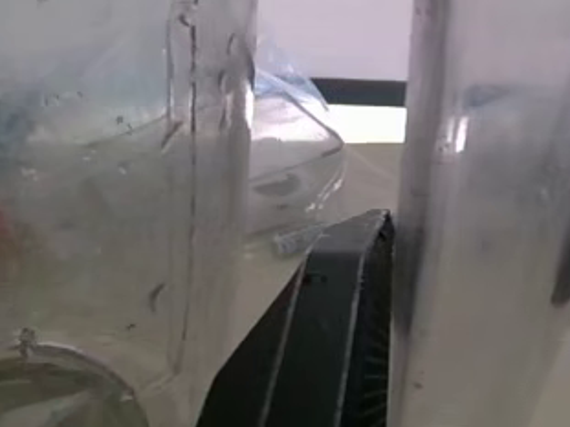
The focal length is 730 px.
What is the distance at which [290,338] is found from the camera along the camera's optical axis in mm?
69

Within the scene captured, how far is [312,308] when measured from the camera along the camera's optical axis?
2.83 inches

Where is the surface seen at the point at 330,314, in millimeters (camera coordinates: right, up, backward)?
(5, -10, -71)

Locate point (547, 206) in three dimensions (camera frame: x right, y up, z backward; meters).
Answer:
(0.033, 0.001, -0.086)

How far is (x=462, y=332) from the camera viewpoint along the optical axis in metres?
0.098

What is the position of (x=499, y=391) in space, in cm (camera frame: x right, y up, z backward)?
(3.3, -2.7, -10.6)

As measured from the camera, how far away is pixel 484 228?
8.8 centimetres

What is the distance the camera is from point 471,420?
0.360 ft

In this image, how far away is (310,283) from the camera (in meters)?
0.075

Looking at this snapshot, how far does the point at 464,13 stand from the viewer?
0.243 ft

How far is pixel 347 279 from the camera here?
0.245 feet

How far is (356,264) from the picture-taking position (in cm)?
7.7

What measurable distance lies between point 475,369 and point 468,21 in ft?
0.173
